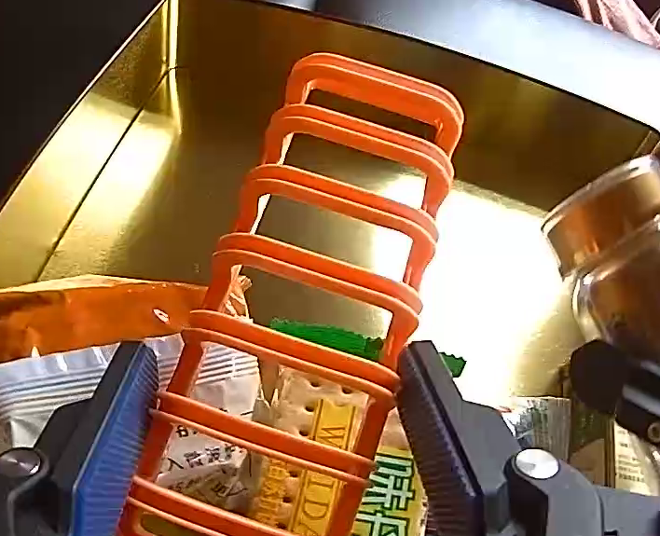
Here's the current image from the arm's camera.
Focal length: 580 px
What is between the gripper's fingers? An orange plastic rack-like frame
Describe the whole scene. A gripper with two dark fingers reaches into a shiny gold box or tray, with an orange ladder-like plastic frame between its fingers. Several food packets lie in the lower part of the box, including a clear one with a green edge that shows crackers inside. A clear container with a copper-coloured lid is on the right.
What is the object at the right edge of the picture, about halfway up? A clear jar with a copper-coloured lid
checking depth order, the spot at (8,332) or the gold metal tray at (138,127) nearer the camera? the spot at (8,332)
